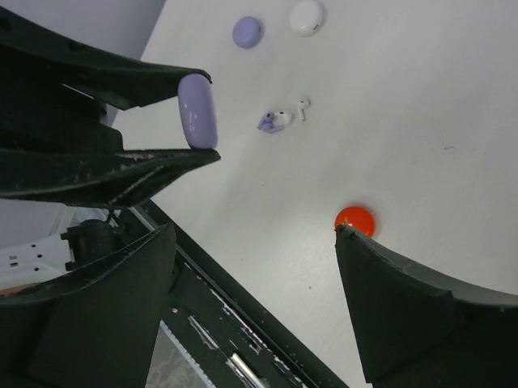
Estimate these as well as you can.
length (the lilac charging case at pixel (195,93)): 1.8 inches.
the lilac charging case at pixel (195,93) width across: 0.8 inches.
the lilac earbud at pixel (267,125) distance from the lilac charging case at pixel (195,93): 11.7 inches.
